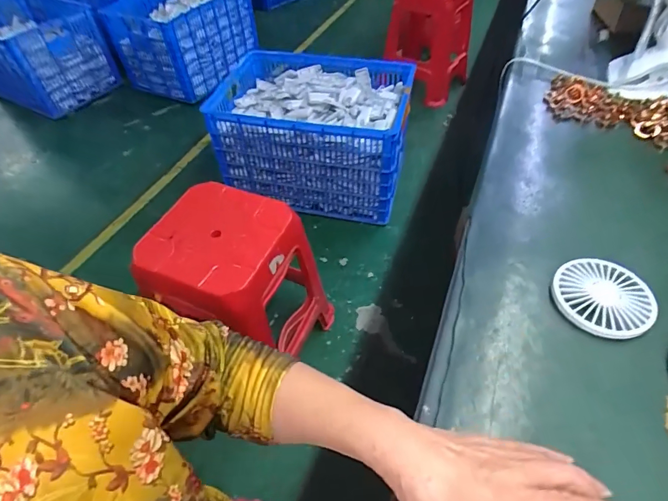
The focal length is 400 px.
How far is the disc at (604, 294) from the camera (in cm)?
39.1
